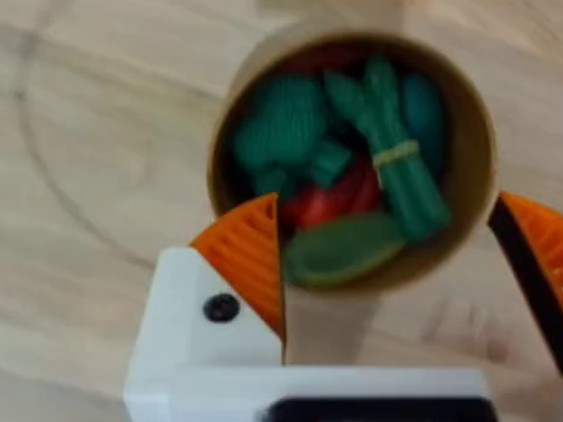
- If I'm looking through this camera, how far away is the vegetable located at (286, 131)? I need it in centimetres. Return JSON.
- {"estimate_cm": 24.5}
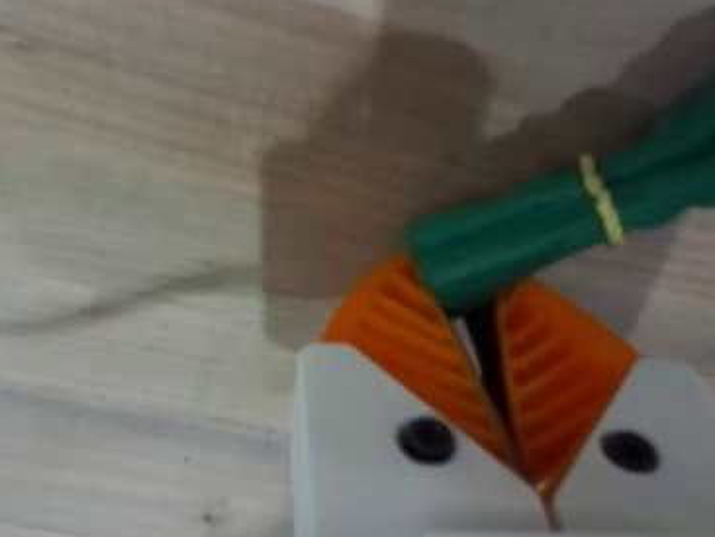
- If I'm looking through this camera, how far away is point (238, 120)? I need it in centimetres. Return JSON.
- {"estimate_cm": 16.5}
